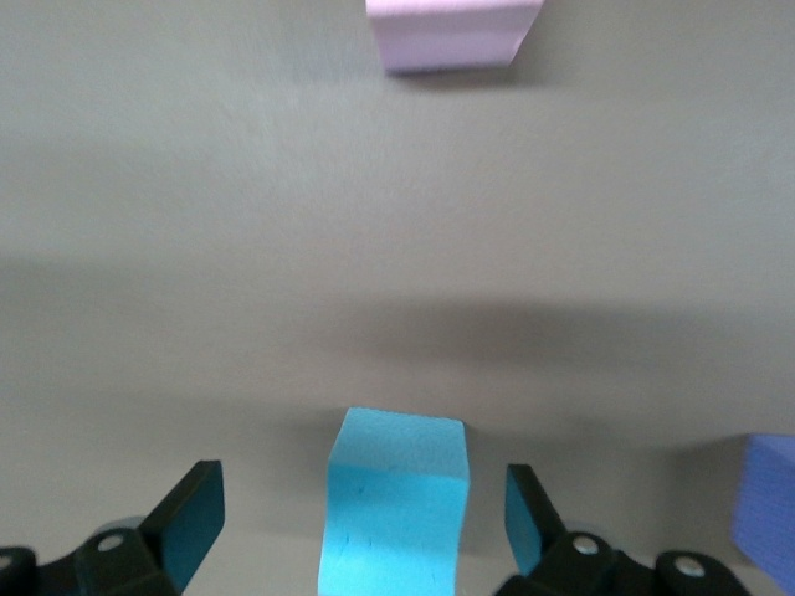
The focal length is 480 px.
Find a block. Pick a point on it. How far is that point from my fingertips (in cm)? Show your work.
Where the fingertips would meet: at (369, 474), depth ≈ 16.4 cm
Block: at (399, 466), depth ≈ 20.4 cm
Ahead = object depth − fingertip depth = 20.4 − 16.4 = 4.0 cm
Right of the fingertips ≈ 1.0 cm
Down from the fingertips ≈ 1.1 cm
Straight-line distance = √(ahead² + right² + down²) = √(4.0² + 1.0² + 1.1²) = 4.3 cm
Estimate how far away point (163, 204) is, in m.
0.242
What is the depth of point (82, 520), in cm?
27.5
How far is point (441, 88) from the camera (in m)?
0.225
